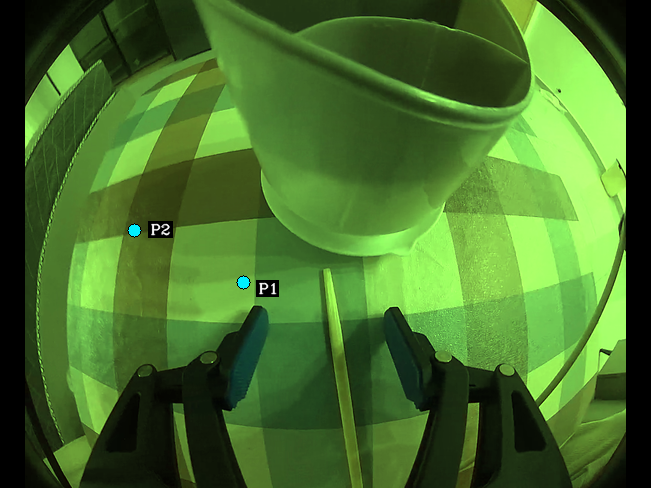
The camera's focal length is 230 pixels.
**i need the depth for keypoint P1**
128 millimeters

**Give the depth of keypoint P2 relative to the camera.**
139 millimeters

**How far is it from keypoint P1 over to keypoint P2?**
112 millimeters

